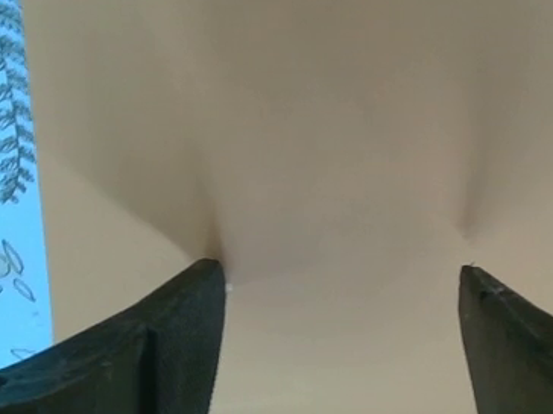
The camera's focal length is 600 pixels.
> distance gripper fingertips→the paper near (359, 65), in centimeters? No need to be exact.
Looks like 5 centimeters.
